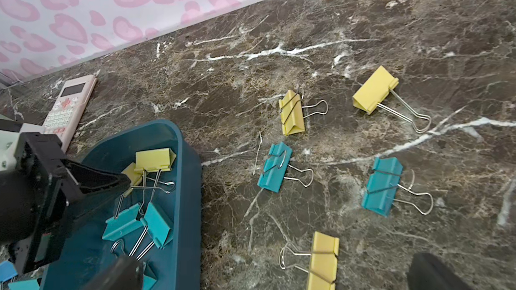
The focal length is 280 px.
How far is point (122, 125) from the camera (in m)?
0.473
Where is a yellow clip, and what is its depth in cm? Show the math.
Location: (291, 113)
Opposite edges: (288, 90), (294, 133)
Span in pixels = √((294 - 288)² + (133 - 90)²) = 43 px
Actual span ≈ 5.2 cm
Distance = focal length · actual span / span in pixels = 280 · 5.2 / 43 = 33.9 cm
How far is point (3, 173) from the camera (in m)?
0.229
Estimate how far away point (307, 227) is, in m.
0.292
